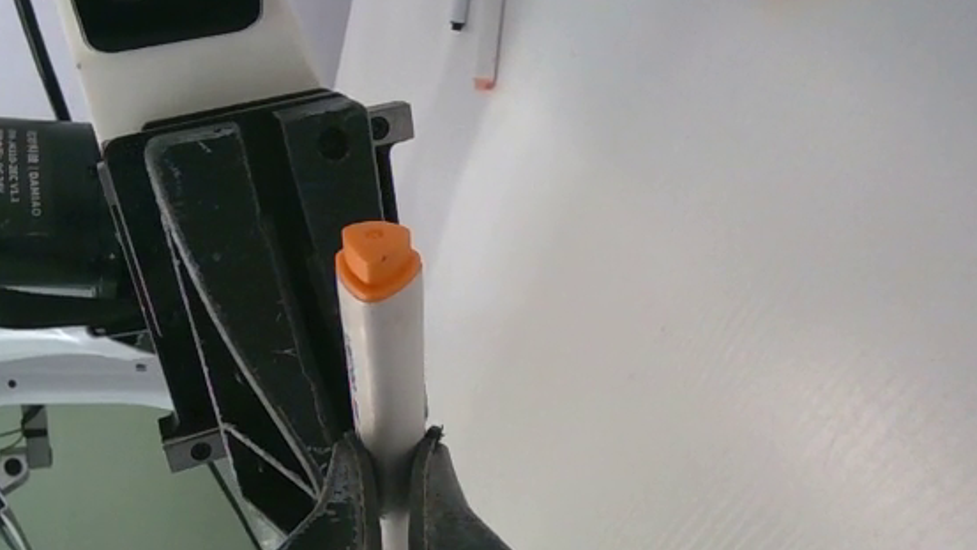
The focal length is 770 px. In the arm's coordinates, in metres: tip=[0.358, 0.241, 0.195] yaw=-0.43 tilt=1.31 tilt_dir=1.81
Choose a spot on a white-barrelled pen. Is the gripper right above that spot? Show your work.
White-barrelled pen: pixel (377, 260)
Spot straight below the gripper: (971, 417)
Offset right in the picture ≈ 0.032 m (as if seen from straight overhead; perspective puts the point's pixel left of the landing spot)
Offset up in the picture ≈ 0.032 m
Picture right, in the arm's axes = (cos(yaw), sin(yaw)) = (cos(-0.43), sin(-0.43)) = (0.909, -0.417)
Picture up, in the arm's axes = (-sin(yaw), cos(yaw)) = (0.417, 0.909)
Move = offset right × picture right + offset up × picture up = 0.032 × (0.909, -0.417) + 0.032 × (0.417, 0.909) = (0.042, 0.016) m
Target = tip + move = (0.358, 0.241) + (0.042, 0.016) = (0.400, 0.257) m
Length of the move = √(0.042² + 0.016²) = 0.045 m
Lined up (within 0.02 m)? 0.045 ≥ 0.02, so no
